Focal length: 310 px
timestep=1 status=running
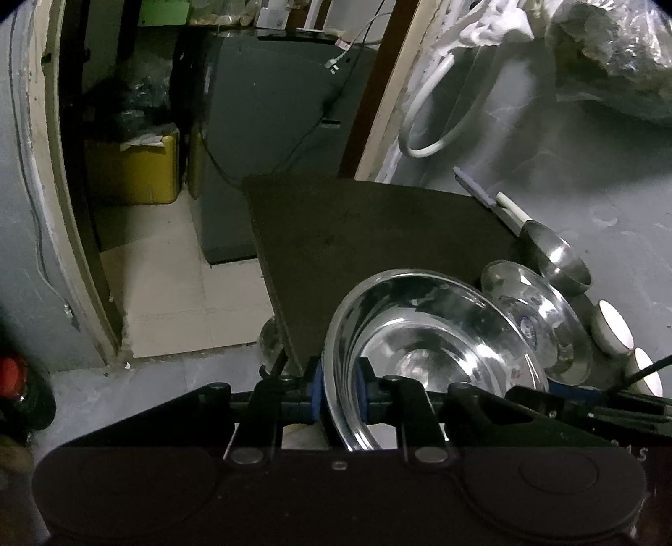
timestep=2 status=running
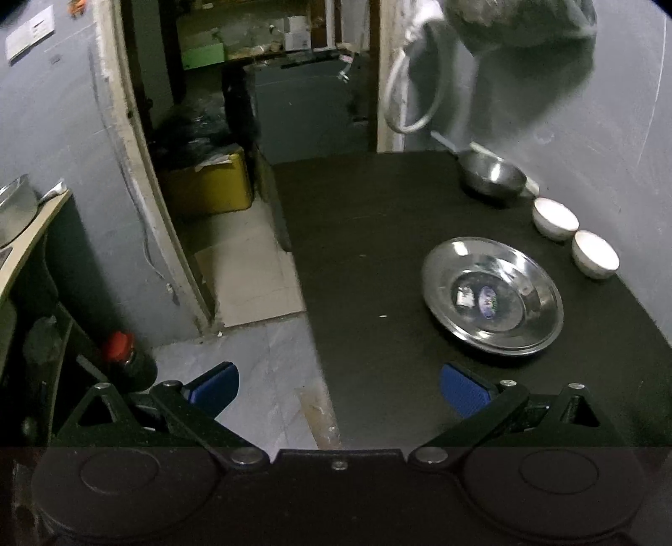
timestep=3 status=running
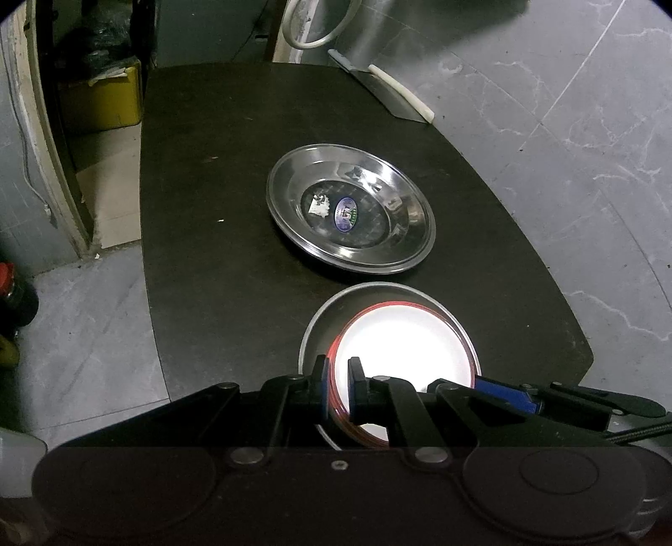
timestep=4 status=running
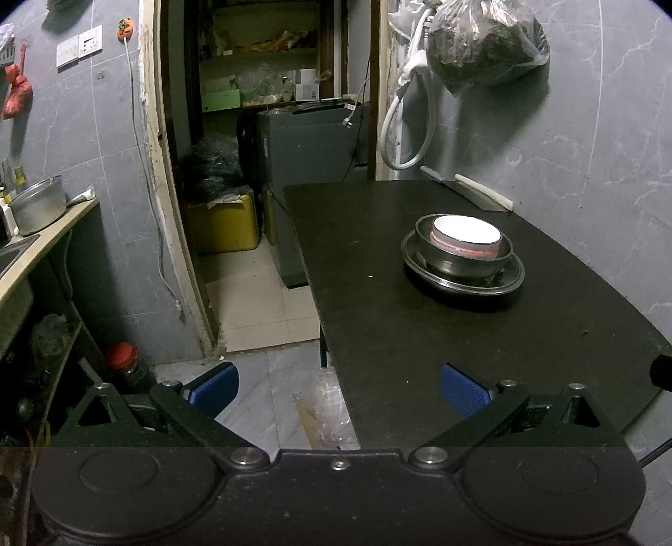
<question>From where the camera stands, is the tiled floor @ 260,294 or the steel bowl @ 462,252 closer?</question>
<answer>the steel bowl</answer>
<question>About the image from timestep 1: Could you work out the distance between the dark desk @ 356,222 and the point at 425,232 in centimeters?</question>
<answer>8.7 centimeters</answer>
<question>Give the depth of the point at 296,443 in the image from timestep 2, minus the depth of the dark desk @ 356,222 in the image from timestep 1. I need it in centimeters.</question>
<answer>59.0 centimeters</answer>
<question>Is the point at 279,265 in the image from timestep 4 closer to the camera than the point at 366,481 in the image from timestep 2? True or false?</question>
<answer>false</answer>
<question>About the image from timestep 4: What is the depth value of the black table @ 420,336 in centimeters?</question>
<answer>30.7 centimeters</answer>
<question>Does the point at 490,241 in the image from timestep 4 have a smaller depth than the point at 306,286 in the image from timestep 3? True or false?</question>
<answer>false</answer>
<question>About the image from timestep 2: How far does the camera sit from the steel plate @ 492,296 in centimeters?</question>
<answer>32.4 centimeters</answer>
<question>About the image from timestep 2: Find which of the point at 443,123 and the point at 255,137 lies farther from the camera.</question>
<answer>the point at 255,137</answer>
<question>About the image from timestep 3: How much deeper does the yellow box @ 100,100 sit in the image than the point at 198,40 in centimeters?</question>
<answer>27.3 centimeters</answer>
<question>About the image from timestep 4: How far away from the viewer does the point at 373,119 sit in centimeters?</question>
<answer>96.5 centimeters</answer>
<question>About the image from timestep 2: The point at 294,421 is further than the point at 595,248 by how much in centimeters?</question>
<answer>60.3 centimeters</answer>
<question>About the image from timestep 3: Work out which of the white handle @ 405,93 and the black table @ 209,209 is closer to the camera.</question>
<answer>the black table</answer>
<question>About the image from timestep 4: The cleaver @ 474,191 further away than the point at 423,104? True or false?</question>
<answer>false</answer>
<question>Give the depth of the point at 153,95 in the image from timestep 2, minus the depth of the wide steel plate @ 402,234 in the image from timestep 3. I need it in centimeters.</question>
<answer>96.1 centimeters</answer>
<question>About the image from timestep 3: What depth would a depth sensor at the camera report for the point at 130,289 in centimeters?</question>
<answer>92.1 centimeters</answer>
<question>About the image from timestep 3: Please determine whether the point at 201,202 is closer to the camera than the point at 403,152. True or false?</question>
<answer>true</answer>
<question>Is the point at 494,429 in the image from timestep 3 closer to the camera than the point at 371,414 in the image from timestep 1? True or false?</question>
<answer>true</answer>
